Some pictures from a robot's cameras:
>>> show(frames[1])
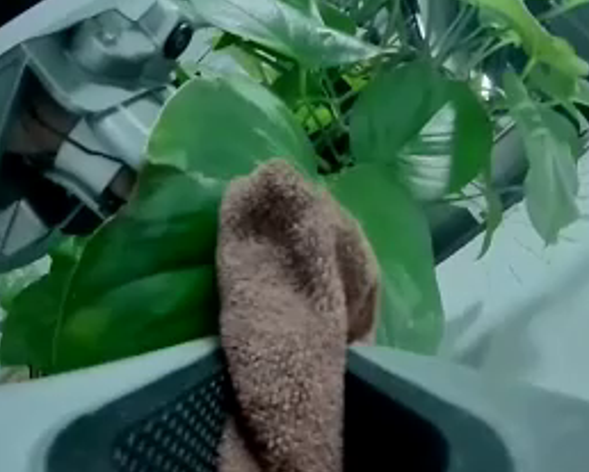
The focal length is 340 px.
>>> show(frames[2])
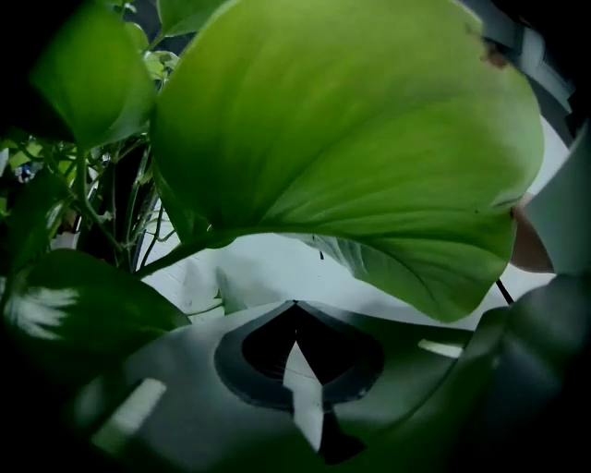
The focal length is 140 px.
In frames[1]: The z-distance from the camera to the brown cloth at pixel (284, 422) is 0.088 meters.
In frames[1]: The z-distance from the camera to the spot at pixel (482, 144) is 0.243 meters.
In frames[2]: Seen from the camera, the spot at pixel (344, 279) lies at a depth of 0.262 meters.
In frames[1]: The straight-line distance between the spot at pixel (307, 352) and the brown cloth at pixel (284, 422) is 0.019 meters.
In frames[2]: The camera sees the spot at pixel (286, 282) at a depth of 0.308 meters.
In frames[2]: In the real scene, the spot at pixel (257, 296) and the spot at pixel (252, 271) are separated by 0.069 meters, point to point.
